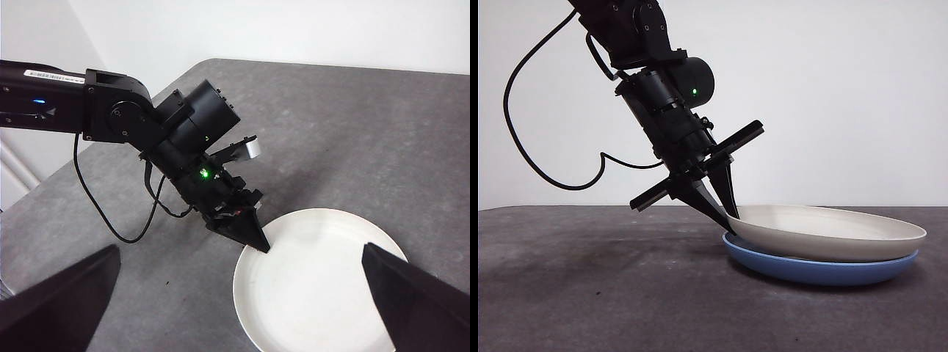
If the gripper were to line up with the white plate at column 316, row 294, would it shift left or right?
Right.
How big a vertical shift, in the end effector's frame, aims the gripper at the white plate at column 316, row 294?
21.3 cm down.
